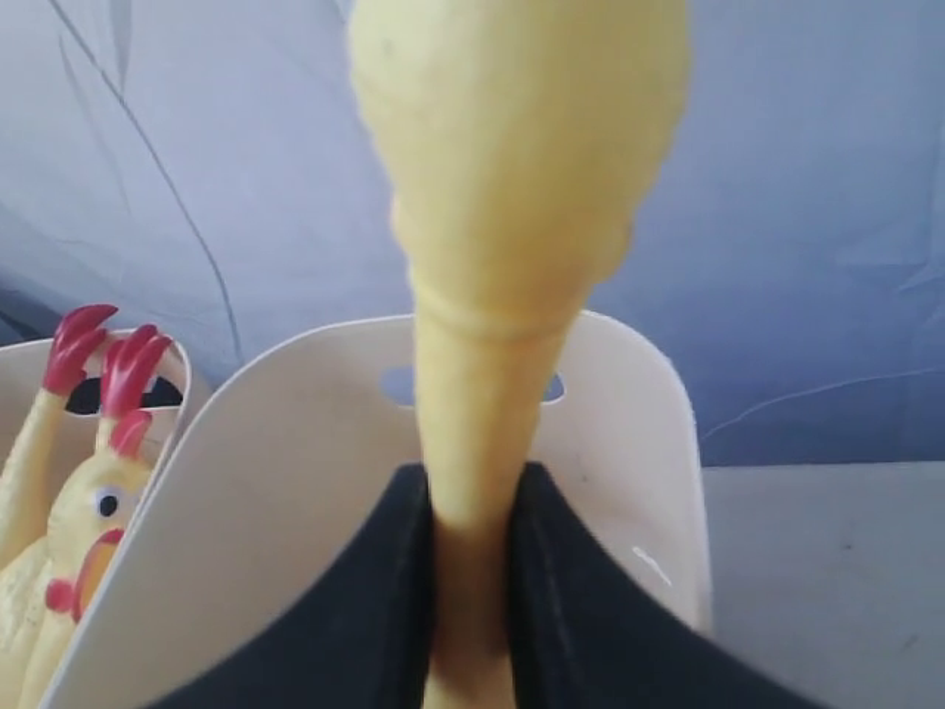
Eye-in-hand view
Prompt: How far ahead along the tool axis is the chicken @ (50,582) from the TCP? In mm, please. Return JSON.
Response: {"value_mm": 113}

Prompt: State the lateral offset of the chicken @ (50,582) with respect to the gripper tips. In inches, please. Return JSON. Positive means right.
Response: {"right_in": -5.8}

